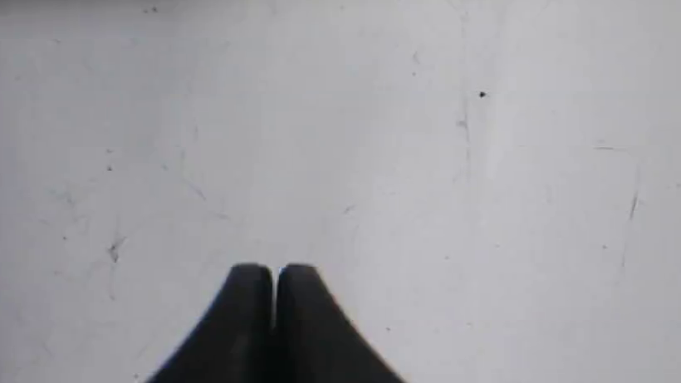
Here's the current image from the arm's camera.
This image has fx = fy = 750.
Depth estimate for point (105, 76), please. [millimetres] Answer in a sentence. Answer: That's 185 mm.
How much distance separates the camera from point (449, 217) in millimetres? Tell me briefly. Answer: Close to 203 mm.
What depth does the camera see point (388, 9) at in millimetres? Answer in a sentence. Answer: The camera is 184 mm from point (388, 9).
